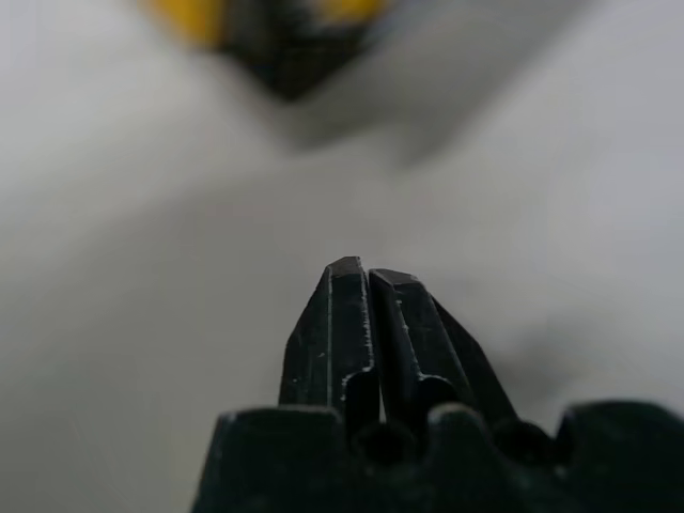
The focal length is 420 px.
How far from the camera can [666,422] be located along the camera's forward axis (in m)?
0.05

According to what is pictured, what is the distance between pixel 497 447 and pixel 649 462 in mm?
18

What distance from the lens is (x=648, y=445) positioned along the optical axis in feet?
0.17

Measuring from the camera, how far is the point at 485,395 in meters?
0.06

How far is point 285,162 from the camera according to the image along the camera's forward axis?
12.7cm

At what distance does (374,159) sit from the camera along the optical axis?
131 millimetres

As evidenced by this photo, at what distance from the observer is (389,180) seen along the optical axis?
0.13m

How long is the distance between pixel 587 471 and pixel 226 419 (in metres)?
0.04

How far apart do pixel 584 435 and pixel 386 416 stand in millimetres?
29

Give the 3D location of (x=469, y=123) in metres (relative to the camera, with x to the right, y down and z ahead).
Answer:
(0.044, -0.044, 0.138)

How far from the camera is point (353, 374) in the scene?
0.06 m

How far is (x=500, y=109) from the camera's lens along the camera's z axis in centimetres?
14.1

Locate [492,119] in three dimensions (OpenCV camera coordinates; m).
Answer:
(0.052, -0.045, 0.139)

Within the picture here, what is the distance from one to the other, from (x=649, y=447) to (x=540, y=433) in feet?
0.04

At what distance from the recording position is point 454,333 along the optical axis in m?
0.07

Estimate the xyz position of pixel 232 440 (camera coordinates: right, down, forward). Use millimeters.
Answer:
(-13, 23, 52)
